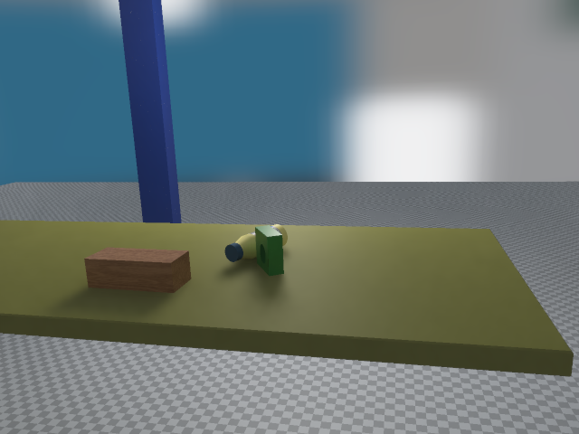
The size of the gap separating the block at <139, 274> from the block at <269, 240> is 11.4 cm.
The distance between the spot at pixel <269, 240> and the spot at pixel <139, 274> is 19.7 cm.
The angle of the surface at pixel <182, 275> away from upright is 0°.
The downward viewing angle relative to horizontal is 13°.
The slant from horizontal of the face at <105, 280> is 90°.
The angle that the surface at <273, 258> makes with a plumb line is 0°.
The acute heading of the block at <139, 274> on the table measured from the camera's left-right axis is 14°.
